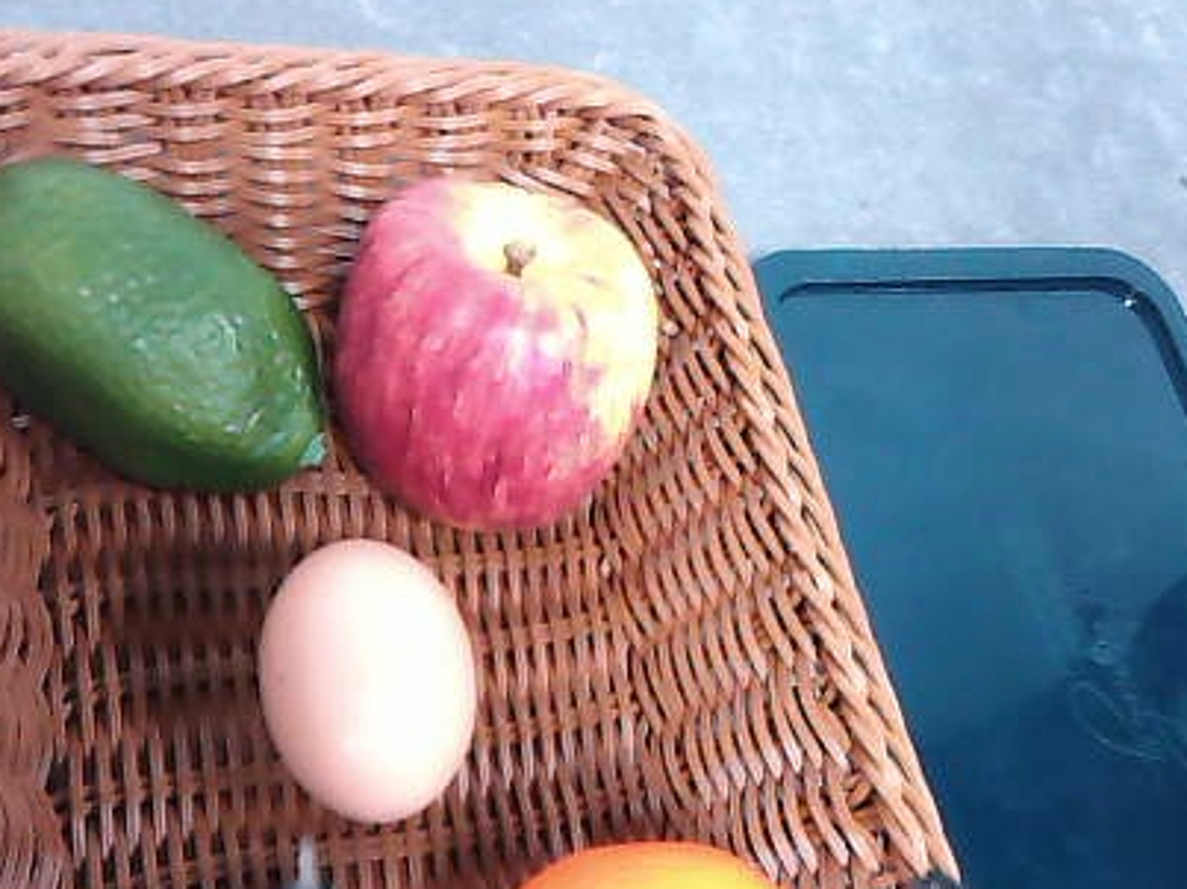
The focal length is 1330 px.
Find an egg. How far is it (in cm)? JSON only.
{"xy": [366, 675], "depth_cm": 26.1}
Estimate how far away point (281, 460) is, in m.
0.290
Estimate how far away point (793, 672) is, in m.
0.290
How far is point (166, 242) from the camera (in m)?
0.271
